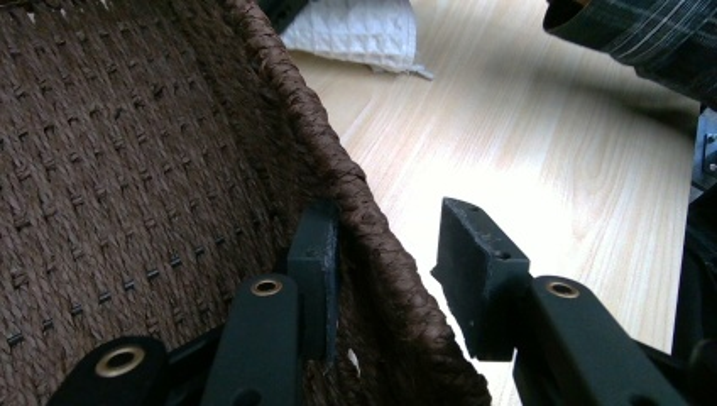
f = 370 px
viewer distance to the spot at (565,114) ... 28 centimeters
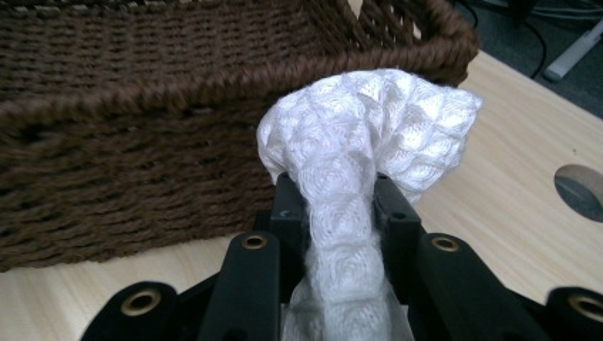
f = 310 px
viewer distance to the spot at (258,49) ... 29 centimeters
